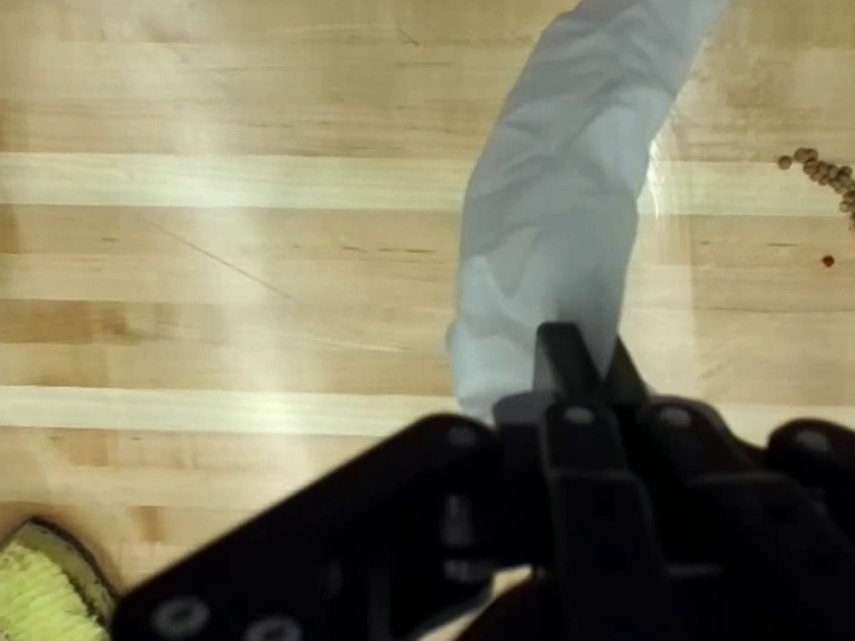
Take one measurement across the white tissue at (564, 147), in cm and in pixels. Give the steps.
Real span: about 3.4 cm
Opposite edges: (495, 124), (646, 174)
Span in pixels = sqrt((646 - 495)^2 + (174 - 124)^2) = 159 px
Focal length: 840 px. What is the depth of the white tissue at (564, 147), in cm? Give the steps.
Distance from the camera = focal length * real span / span in pixels = 840 * 3.4 / 159 = 18.0 cm
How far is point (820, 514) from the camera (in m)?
0.097
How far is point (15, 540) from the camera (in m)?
0.475
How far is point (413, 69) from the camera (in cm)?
38.5
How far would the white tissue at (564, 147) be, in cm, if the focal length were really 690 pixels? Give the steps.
Distance from the camera = focal length * real span / span in pixels = 690 * 3.4 / 159 = 14.8 cm
